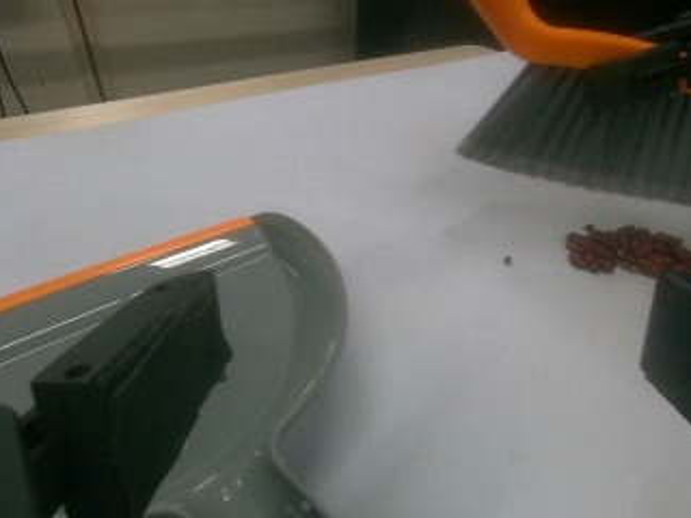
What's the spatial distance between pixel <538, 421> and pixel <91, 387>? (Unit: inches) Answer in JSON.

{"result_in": 6.5}

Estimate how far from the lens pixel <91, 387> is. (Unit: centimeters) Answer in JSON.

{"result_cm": 6.4}

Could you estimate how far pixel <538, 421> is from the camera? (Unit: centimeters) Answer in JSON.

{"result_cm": 17.8}

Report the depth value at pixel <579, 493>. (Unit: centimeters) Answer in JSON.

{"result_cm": 15.6}

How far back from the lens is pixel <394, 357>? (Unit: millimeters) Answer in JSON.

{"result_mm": 202}

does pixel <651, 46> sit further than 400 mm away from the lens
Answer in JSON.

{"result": false}

